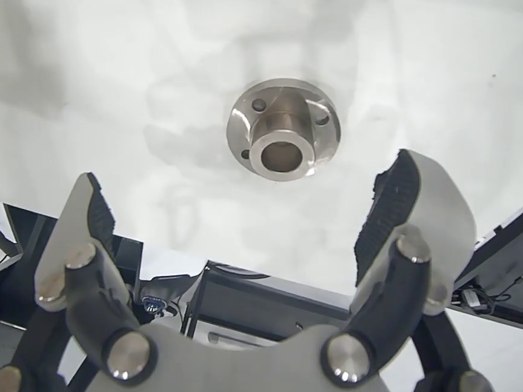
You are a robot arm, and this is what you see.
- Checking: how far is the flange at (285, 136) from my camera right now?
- 12.5 centimetres
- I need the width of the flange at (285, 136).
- 5.7 centimetres
